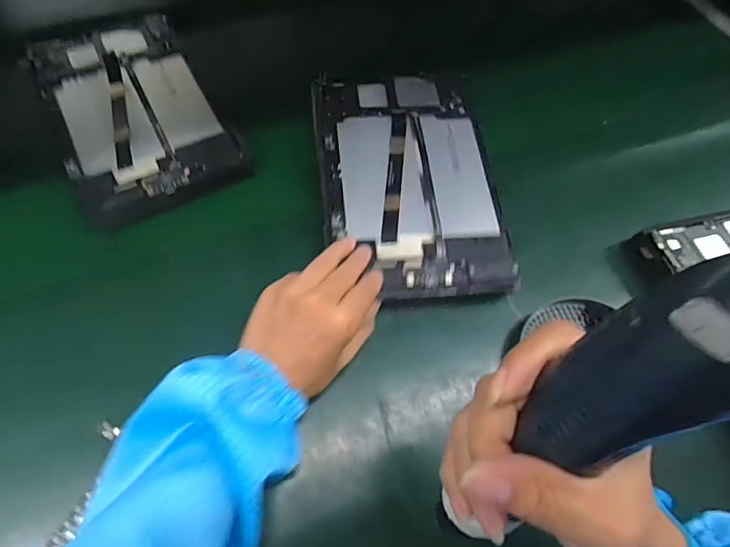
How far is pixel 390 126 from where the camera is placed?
43.4 cm

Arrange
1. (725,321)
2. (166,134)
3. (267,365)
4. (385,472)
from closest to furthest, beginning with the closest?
(725,321) → (267,365) → (385,472) → (166,134)

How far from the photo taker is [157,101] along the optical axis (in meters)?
0.437

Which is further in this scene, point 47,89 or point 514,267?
point 47,89

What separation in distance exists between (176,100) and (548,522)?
1.480 ft

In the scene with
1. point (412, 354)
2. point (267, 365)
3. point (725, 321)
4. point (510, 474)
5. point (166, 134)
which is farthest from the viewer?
point (166, 134)

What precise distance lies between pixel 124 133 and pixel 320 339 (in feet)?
0.947

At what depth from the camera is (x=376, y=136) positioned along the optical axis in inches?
16.82

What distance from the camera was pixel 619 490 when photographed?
6.97 inches

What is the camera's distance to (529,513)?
167 mm

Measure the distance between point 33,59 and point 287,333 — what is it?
1.337ft

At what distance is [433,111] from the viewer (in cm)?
44.8

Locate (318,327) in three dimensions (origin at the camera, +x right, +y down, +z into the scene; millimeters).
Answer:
(-31, 35, 294)

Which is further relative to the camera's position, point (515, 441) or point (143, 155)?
point (143, 155)

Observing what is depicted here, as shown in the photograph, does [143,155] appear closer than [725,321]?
No

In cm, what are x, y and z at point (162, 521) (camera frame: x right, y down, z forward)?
(-10.1, 12.4, 22.2)

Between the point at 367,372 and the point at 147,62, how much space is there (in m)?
0.388

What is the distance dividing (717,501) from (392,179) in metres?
0.345

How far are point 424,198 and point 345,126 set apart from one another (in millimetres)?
105

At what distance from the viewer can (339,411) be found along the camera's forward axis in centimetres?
34.6

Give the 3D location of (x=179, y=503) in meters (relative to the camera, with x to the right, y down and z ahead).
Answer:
(-0.096, 0.119, 0.229)

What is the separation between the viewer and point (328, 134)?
42.7 centimetres

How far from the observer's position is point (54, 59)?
443 millimetres
